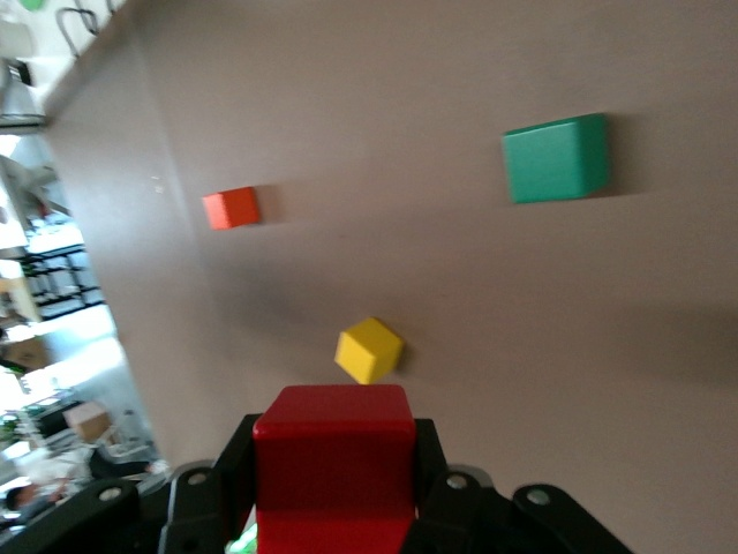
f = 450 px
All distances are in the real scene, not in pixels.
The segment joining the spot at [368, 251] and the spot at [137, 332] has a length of 983 mm.
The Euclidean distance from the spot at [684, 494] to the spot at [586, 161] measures 271 mm.
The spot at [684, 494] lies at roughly 343 mm from the camera.
